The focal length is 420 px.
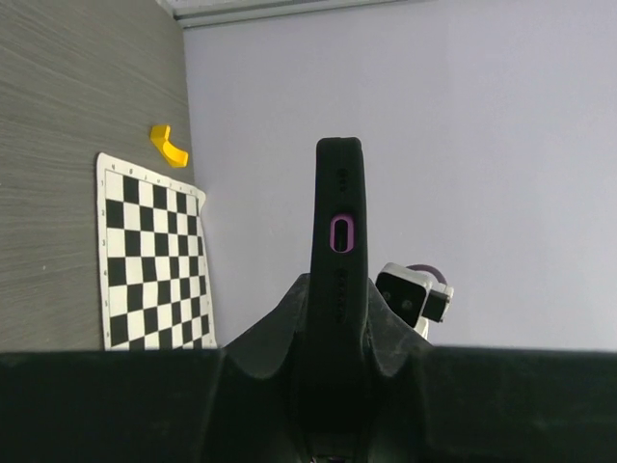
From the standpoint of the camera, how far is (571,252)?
0.736m

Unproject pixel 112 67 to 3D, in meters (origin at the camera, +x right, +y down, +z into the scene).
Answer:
(-0.264, -0.223, 0.581)

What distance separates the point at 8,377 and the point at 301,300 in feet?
0.266

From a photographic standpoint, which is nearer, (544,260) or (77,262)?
(77,262)

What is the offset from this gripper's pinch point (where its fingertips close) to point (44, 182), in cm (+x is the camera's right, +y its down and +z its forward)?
(-28.0, -6.9, 30.0)

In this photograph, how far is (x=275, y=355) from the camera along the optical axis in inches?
3.03

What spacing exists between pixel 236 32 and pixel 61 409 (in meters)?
0.894

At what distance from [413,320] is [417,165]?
50.8cm

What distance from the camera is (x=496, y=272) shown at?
76.1 cm

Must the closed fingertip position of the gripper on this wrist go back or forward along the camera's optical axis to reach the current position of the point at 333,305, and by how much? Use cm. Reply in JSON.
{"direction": "back", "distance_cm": 5.9}

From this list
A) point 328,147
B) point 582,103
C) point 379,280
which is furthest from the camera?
point 582,103

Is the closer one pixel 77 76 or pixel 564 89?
pixel 77 76

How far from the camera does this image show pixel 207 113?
83.9 cm

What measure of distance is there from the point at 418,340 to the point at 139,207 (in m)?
0.595

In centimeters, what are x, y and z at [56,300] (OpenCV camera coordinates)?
(-26.2, 7.2, 45.1)

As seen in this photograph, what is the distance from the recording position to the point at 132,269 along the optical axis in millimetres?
585

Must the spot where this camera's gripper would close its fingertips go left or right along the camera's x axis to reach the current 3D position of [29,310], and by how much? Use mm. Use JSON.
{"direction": "left", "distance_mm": 275}

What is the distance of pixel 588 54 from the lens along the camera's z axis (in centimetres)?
71.6

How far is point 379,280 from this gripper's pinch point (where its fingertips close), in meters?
0.190

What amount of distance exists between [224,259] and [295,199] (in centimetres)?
19.0

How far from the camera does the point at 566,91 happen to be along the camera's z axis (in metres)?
0.725

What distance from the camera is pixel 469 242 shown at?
766 mm

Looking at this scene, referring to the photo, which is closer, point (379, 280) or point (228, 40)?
point (379, 280)

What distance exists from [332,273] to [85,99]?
533 mm

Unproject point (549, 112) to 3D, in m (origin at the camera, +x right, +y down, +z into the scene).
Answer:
(0.443, -0.219, 0.732)

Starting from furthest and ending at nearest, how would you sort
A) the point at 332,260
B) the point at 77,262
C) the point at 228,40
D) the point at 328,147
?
the point at 228,40
the point at 77,262
the point at 328,147
the point at 332,260

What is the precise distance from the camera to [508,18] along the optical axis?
73.6 centimetres
